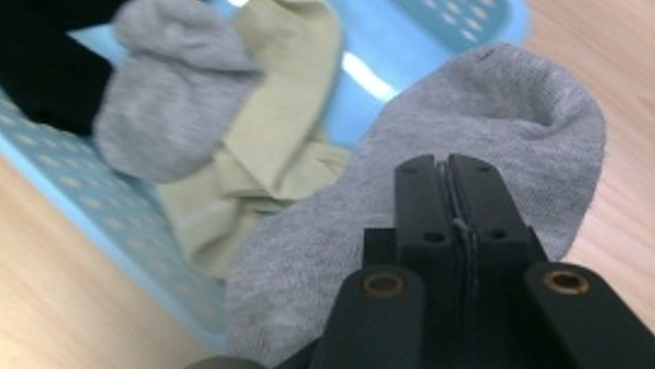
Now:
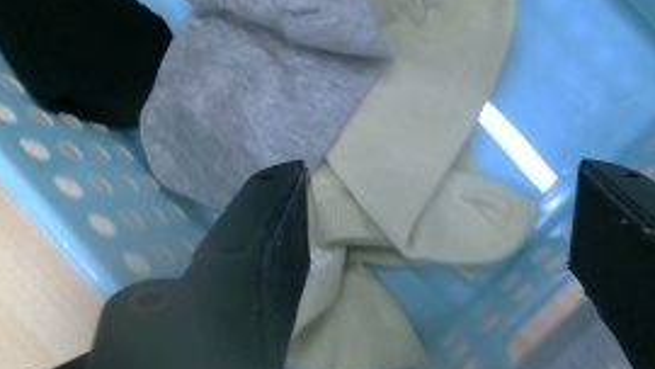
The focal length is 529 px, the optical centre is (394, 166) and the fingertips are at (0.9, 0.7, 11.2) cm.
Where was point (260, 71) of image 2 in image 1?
[174, 88]
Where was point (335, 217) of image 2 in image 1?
[229, 178]
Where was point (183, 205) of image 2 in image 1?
[126, 180]
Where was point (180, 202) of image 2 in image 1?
[125, 179]
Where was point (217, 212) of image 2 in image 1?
[149, 182]
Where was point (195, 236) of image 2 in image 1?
[136, 199]
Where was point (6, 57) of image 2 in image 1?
[5, 89]
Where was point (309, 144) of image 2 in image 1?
[209, 132]
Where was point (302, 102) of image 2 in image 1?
[203, 105]
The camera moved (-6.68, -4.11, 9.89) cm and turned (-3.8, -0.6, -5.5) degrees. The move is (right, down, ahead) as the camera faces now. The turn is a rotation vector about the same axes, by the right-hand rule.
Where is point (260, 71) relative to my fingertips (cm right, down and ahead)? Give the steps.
Match in image 1: (174, 88)
Lens distortion: small
With the camera's turn undone = (174, 88) rotated by (3.8, 0.6, 5.5) degrees = (188, 31)
Parallax in x = 188 - 260 = -72 px
Pixels from centre = 188 - 394 = -206 px
Depth = (focal length · move right - pixels from centre · move ahead) / parallax = (529 · (-6.68) - (-206) · 9.89) / (-72) = (-3533.72 - (-2037.34)) / (-72) = -1496.38 / (-72) = 20.8 cm
Right of the camera = (x - centre x) · depth / focal length = (260 - 394) · 20.8 / 529 = -5.3 cm
Down from the camera = (y - centre y) · depth / focal length = (71 - 166) · 20.8 / 529 = -3.7 cm
Offset = (right, down, depth) - fingertips = (-5.3, -3.7, 20.8) - (0.9, 0.7, 11.2) = (-6.2, -4.4, 9.6) cm
Is that point where the fingertips would close? no
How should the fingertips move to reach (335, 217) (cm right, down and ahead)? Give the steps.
Match in image 1: (229, 178)
Lens distortion: small
With the camera's turn undone = (229, 178) rotated by (3.8, 0.6, 5.5) degrees = (236, 127)
Parallax in x = 236 - 335 = -99 px
Pixels from centre = 236 - 394 = -158 px
Depth = (focal length · move right - pixels from centre · move ahead) / parallax = (529 · (-6.68) - (-158) · 9.89) / (-99) = (-3533.72 - (-1562.62)) / (-99) = -1971.1 / (-99) = 19.9 cm
Right of the camera = (x - centre x) · depth / focal length = (335 - 394) · 19.9 / 529 = -2.2 cm
Down from the camera = (y - centre y) · depth / focal length = (217 - 166) · 19.9 / 529 = 1.9 cm
Offset = (right, down, depth) - fingertips = (-2.2, 1.9, 19.9) - (0.9, 0.7, 11.2) = (-3.1, 1.2, 8.7) cm
Is that point where the fingertips would close? no
